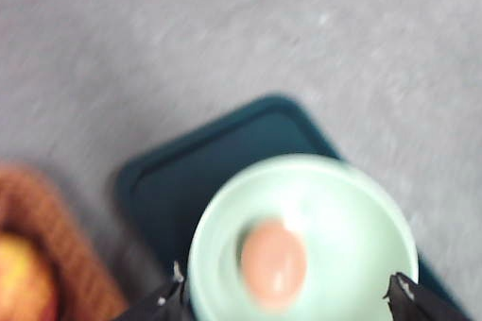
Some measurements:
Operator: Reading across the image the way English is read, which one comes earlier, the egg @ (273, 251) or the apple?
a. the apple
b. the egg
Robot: a
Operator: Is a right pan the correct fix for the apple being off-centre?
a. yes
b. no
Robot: b
